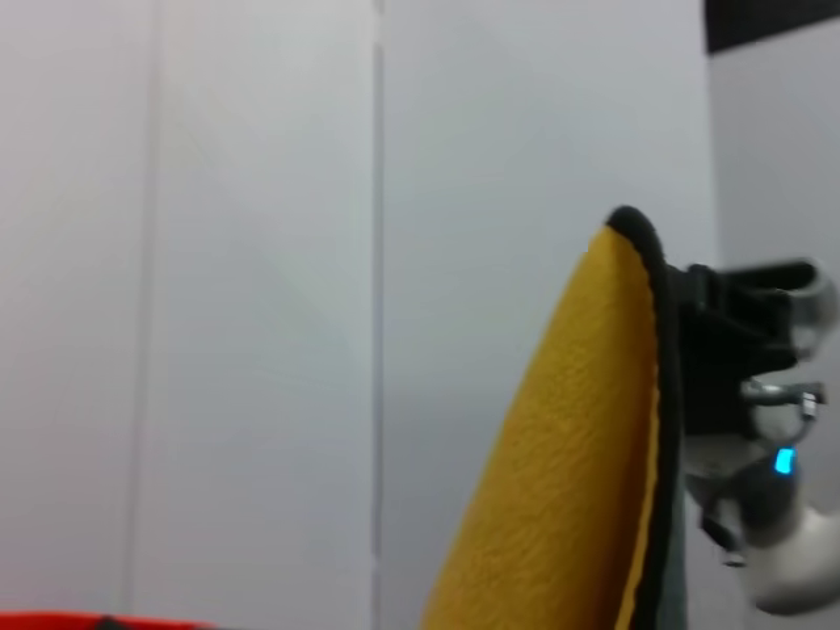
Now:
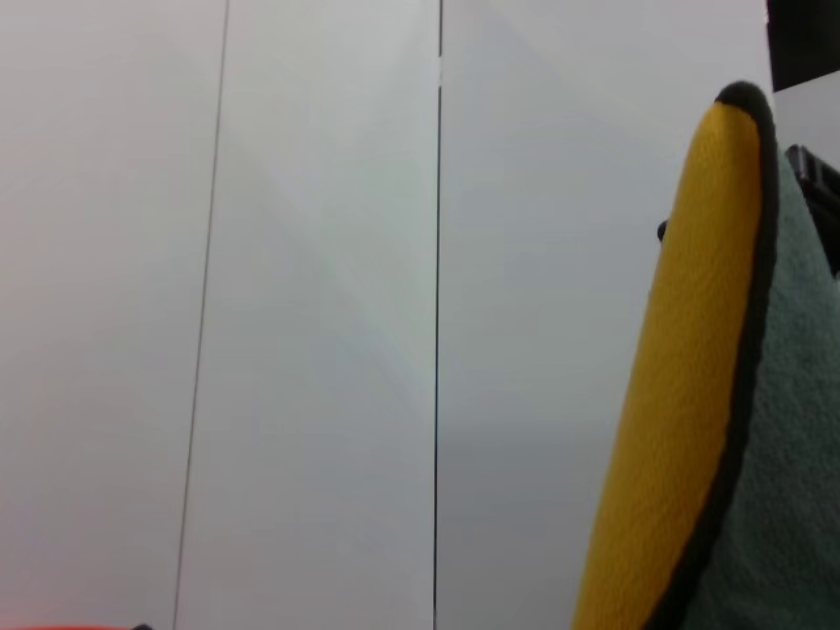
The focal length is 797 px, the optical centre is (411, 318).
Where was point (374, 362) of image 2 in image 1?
[281, 318]
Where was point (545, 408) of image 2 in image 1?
[448, 359]
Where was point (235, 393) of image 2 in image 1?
[139, 359]
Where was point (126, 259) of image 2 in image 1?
[17, 222]
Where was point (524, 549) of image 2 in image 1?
[426, 493]
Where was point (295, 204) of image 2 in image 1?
[198, 154]
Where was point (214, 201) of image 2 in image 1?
[111, 154]
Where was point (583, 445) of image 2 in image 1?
[484, 394]
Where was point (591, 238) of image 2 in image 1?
[496, 190]
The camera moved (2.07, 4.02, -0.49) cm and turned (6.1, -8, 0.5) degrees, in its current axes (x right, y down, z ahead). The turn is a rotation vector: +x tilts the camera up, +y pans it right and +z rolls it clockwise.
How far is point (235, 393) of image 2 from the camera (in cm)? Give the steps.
Match in image 1: (139, 359)
Lens distortion: small
Without the rotation = (139, 359) rotated by (-6.1, 8, -0.5) degrees = (257, 444)
Shift in y = 444 − 393 = 51 px
Pixels from centre = 444 − 318 = 126 px
Depth = (focal length × move down − pixels from centre × move ahead) / shift = (797 × 4.02 − 126 × (-0.49)) / 51 = (3203.94 − (-61.74)) / 51 = 3265.68 / 51 = 64.0 cm
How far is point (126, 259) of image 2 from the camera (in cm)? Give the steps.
Match in image 1: (17, 222)
Lens distortion: small
Without the rotation = (17, 222) rotated by (-6.1, 8, -0.5) degrees = (149, 313)
Shift in y = 313 − 259 = 54 px
Pixels from centre = 313 − 318 = -5 px
Depth = (focal length × move down − pixels from centre × move ahead) / shift = (797 × 4.02 − (-5) × (-0.49)) / 54 = (3203.94 − 2.45) / 54 = 3201.49 / 54 = 59.3 cm
